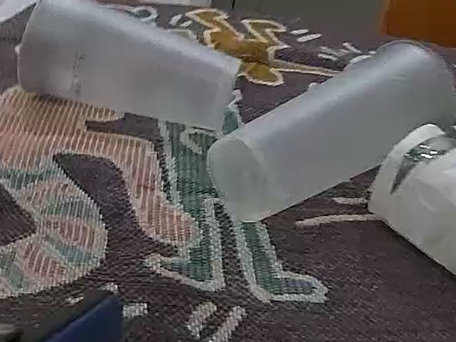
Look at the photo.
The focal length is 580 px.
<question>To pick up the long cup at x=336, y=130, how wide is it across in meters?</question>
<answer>Around 0.064 metres</answer>
